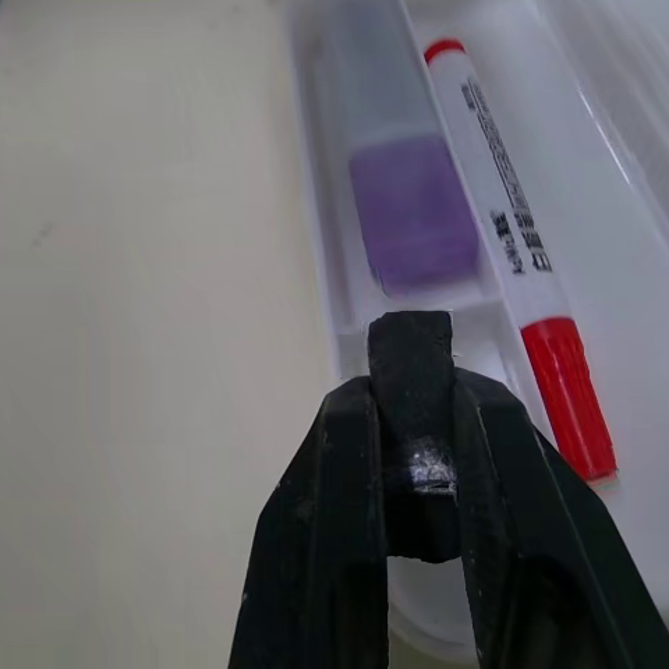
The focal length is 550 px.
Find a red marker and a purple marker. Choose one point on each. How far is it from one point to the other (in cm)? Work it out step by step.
Red marker: pixel (510, 247), depth ≈ 13.2 cm
Purple marker: pixel (410, 213), depth ≈ 13.2 cm
Gap in the image plane ≈ 2.5 cm
Depth gap = 13.2 - 13.2 = 0.0 cm
Total distance = √(gap in the image plane² + depth gap²) = √(2.5² + 0.0²) = 2.5 cm
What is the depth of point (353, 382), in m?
0.096
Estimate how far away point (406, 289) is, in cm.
13.3
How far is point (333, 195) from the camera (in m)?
0.156
